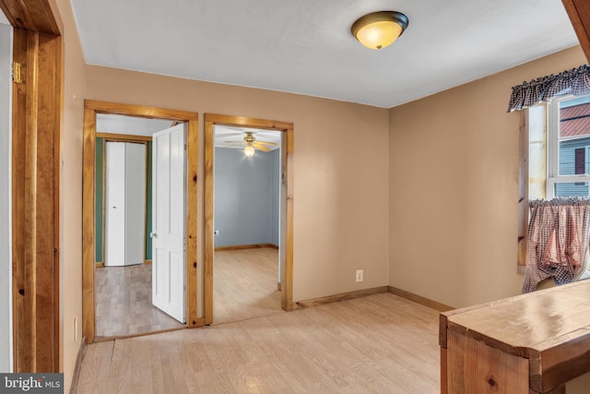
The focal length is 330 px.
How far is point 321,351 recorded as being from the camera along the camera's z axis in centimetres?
278

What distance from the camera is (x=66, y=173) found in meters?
1.97

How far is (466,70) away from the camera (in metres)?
3.05

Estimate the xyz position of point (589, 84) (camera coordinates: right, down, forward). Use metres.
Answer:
(2.11, -0.80, 2.39)

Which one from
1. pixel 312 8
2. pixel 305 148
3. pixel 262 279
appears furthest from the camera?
pixel 262 279

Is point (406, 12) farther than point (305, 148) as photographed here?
No

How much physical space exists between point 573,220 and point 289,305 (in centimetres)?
269

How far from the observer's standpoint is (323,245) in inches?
156

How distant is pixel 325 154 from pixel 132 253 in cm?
422

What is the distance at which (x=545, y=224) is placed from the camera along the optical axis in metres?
2.72

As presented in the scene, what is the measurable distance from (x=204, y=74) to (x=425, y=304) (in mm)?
3428

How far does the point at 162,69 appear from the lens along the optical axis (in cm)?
304

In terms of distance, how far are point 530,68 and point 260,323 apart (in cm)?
338

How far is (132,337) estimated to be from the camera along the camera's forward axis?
302 cm

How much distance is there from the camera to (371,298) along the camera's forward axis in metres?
4.13

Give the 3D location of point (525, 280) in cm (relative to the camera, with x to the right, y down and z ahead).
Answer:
(197, 72, 286)

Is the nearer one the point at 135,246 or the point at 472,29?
the point at 472,29

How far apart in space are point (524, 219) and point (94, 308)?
3813 mm

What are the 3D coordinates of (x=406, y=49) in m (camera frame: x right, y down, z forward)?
(0.87, -1.15, 2.62)

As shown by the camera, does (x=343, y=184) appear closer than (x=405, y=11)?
No

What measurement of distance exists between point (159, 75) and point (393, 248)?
3.34m

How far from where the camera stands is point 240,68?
302 centimetres

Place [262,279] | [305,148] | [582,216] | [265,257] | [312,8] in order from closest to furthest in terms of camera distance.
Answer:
[312,8] → [582,216] → [305,148] → [262,279] → [265,257]
